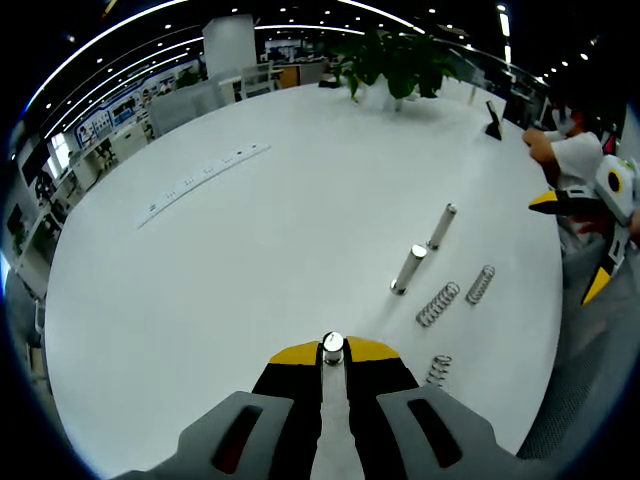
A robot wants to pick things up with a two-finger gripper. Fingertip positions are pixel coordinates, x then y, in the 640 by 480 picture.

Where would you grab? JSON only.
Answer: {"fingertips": [[418, 215], [462, 243]]}

